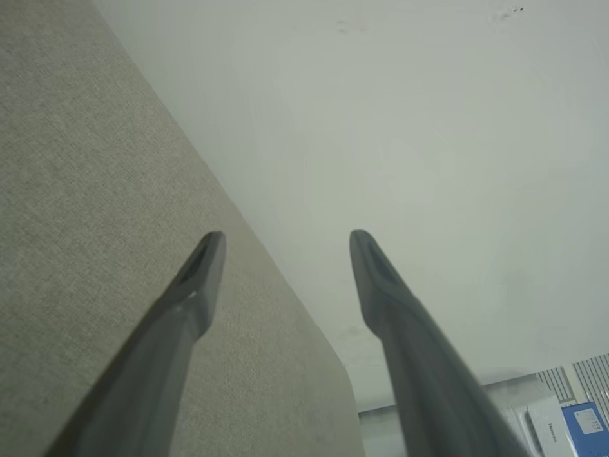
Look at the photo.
Which is farther away in this picture, pixel x=305, y=16 or pixel x=216, y=249? pixel x=305, y=16
Any idea how far pixel x=485, y=306 is from pixel x=216, y=249 in meters? 0.995 m
Give the depth of pixel x=485, y=306 relative to the camera. (in meters) 0.902 m
Is pixel x=186, y=304 more than 0.1 m from where the picture was taken? nope
Is it more than 0.5 m from the camera to pixel x=76, y=204? nope
